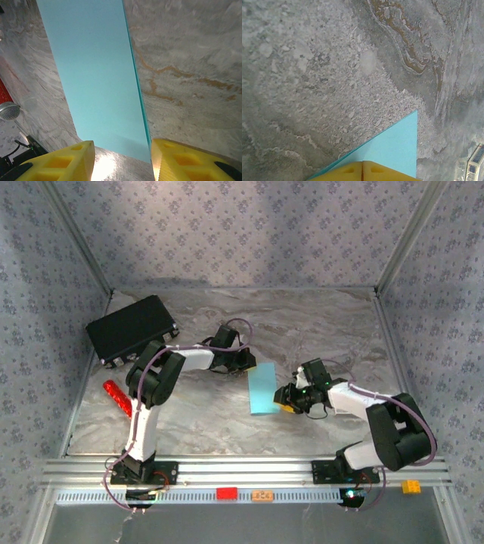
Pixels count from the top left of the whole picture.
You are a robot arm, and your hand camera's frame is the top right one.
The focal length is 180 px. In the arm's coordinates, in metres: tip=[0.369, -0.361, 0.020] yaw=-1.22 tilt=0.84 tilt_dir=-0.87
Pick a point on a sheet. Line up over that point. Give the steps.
Sheet: pixel (393, 149)
Where the gripper would land: (356, 168)
Error right in the image ≈ 0.033 m
Error up in the image ≈ 0.001 m
Image right, in the arm's axes = (cos(yaw), sin(yaw)) = (cos(-1.22), sin(-1.22)) = (0.344, -0.939)
Image up, in the arm's axes = (-sin(yaw), cos(yaw)) = (0.939, 0.344)
Move = error right * image right + error up * image up = 0.033 * (0.344, -0.939) + 0.001 * (0.939, 0.344) = (0.012, -0.031) m
Target = tip + move = (0.369, -0.361) + (0.012, -0.031) = (0.381, -0.392) m
Distance to move = sqrt(0.012^2 + (-0.031)^2) = 0.033 m
Already lined up (within 0.02 m)? 0.033 >= 0.02, so no
